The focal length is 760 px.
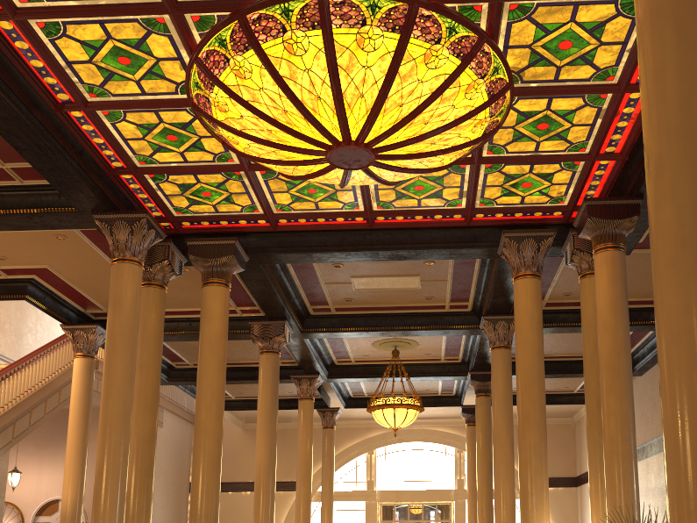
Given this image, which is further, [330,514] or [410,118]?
[330,514]

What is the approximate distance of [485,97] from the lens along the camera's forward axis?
7.01m

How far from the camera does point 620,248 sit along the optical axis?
8.58 m

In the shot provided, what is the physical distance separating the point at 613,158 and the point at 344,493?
18.2m

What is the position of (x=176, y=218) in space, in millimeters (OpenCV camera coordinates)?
(-2153, -510, 9992)

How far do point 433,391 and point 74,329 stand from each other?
9.93 meters

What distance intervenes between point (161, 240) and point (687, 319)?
290 inches

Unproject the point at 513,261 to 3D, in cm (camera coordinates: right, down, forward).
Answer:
(206, 1, 956)

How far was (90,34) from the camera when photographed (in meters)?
6.79

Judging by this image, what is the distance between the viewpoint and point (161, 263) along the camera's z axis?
9.90 meters

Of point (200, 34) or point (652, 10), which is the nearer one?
point (652, 10)

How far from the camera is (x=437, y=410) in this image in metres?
23.3

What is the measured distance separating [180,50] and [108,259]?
204 inches

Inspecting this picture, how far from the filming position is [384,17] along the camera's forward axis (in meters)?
6.21

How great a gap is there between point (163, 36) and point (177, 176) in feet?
8.01

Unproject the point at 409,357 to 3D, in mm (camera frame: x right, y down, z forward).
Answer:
(1378, 2097, 16640)

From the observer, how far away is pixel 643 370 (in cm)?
1641

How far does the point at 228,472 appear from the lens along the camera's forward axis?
2508 cm

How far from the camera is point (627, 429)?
7.82 m

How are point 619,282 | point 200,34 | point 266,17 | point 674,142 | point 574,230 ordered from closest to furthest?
1. point 674,142
2. point 266,17
3. point 200,34
4. point 619,282
5. point 574,230

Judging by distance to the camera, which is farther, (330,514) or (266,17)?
(330,514)

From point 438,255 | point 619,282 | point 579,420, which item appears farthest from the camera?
point 579,420

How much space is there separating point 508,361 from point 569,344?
3.59 meters
